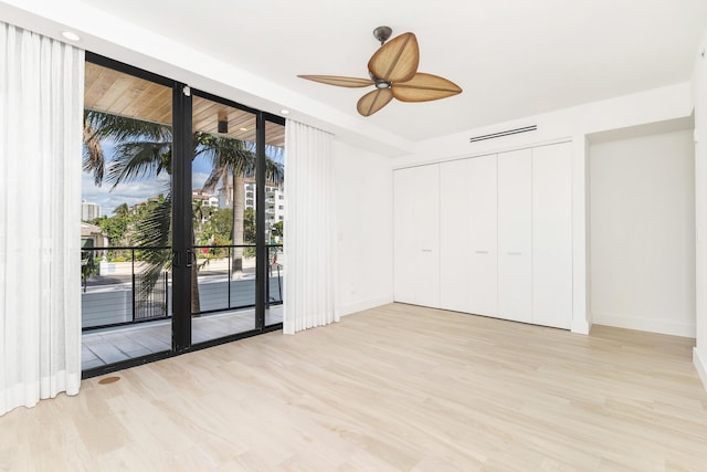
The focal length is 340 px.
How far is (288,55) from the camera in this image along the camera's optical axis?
3018 millimetres

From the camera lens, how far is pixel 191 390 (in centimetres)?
254

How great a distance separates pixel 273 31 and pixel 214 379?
281 cm

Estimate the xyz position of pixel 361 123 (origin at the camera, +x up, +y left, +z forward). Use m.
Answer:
(1.55, -0.11, 4.65)

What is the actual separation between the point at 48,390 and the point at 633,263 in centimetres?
609

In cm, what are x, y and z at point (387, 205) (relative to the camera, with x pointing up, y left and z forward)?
(54, -58, 588)

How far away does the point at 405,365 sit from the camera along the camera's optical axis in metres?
3.08

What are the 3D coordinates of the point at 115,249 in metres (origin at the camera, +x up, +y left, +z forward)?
(-0.14, 2.44, 3.47)

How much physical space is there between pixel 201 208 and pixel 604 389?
402 cm

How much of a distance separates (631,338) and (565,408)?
2334 millimetres

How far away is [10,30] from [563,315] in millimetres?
5790

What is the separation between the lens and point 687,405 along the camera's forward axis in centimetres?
235

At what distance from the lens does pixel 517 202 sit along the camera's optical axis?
182 inches

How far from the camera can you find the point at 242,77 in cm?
328

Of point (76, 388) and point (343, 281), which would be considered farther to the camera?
point (343, 281)

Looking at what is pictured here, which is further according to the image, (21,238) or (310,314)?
(310,314)

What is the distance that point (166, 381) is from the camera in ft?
8.80

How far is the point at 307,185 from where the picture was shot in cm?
430

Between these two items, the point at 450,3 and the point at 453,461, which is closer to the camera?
the point at 453,461

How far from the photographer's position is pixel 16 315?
2.27m

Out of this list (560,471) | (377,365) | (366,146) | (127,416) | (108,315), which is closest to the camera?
(560,471)

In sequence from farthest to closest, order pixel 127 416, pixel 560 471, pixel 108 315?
pixel 108 315 → pixel 127 416 → pixel 560 471

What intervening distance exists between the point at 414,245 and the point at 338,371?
3.15 metres
